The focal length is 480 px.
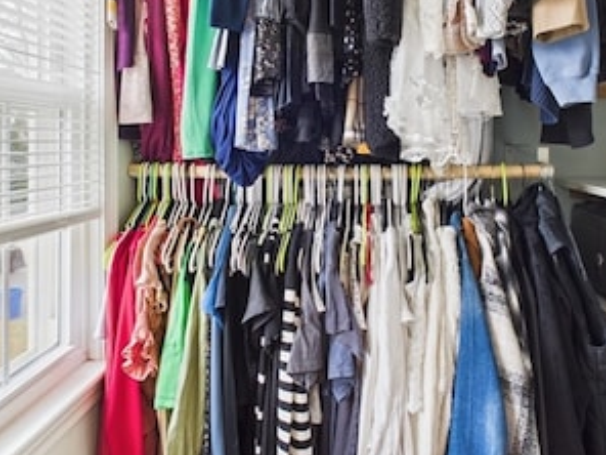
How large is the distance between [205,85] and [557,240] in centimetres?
93

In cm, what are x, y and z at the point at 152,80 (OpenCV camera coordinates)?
(-40, -40, 123)

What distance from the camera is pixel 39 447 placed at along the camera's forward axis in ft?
3.52

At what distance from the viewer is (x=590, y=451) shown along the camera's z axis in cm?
122

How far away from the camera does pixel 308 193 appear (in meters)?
1.28

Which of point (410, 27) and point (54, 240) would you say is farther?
point (54, 240)

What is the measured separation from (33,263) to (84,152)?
11.7 inches

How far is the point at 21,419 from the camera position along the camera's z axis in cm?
110

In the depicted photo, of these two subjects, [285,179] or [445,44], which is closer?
[445,44]

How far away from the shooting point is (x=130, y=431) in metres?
1.30

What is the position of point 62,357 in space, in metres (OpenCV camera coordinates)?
(-0.60, 0.31, 1.28)

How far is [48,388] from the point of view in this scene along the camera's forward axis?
47.9 inches

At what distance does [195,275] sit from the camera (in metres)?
1.27

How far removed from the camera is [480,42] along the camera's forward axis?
3.23 ft

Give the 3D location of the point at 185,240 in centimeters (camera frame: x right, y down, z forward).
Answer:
(-31, 2, 129)

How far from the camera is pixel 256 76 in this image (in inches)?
42.5

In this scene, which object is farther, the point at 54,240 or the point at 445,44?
the point at 54,240

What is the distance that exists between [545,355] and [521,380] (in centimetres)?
9

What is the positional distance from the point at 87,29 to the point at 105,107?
0.20 m

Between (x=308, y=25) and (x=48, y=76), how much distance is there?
2.02 feet

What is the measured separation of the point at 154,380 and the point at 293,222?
538 millimetres
